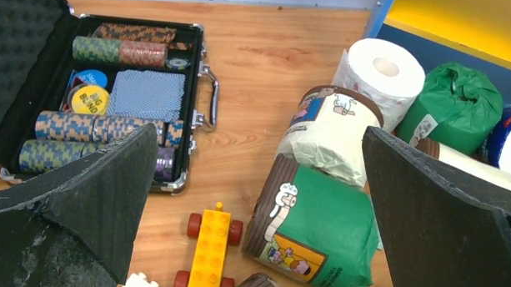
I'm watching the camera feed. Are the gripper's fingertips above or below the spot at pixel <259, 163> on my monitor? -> Above
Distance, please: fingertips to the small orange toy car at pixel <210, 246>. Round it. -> 29 cm
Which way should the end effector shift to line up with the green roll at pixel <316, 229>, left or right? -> Right
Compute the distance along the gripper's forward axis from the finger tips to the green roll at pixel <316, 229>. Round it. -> 3 cm
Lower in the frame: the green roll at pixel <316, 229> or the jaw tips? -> The green roll at pixel <316, 229>
